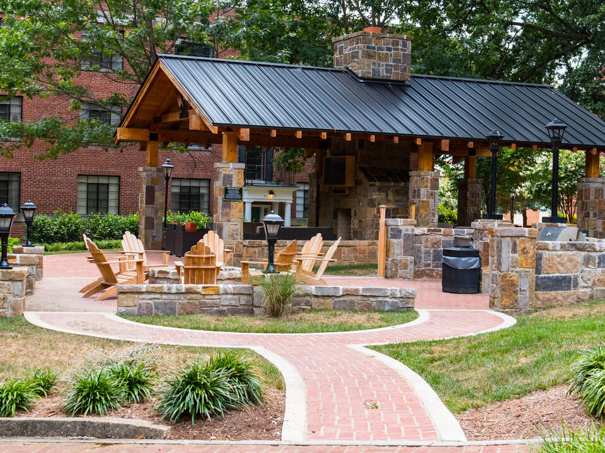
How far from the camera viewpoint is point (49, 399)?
605cm

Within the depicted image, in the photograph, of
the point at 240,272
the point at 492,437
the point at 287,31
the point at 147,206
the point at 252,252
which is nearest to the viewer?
the point at 492,437

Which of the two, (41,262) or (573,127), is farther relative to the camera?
(573,127)

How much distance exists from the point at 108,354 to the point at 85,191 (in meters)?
24.4

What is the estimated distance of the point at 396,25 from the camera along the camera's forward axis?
27848 millimetres

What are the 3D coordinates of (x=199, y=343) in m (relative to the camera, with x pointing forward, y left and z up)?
(8.11, 1.18, -1.35)

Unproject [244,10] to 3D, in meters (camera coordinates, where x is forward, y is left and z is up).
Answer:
(25.20, 2.05, 7.69)

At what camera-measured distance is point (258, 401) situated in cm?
592

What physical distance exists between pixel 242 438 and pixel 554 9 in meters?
24.5

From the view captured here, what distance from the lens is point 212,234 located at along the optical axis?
491 inches

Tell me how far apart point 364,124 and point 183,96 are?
430 centimetres

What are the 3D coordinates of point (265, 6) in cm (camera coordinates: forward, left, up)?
(2416, 128, 749)

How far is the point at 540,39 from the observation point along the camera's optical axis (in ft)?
85.9

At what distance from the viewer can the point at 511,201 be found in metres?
42.5

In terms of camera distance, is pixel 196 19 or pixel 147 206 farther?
pixel 196 19

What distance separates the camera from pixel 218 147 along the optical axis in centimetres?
3237

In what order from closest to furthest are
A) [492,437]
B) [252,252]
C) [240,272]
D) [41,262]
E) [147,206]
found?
[492,437] < [240,272] < [41,262] < [252,252] < [147,206]

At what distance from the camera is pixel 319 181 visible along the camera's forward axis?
22.1m

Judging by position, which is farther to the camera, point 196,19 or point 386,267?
point 196,19

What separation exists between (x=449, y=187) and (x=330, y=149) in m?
23.7

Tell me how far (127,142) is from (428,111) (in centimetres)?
1308

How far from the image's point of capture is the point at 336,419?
5.65 m

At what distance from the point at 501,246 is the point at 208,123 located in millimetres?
6838
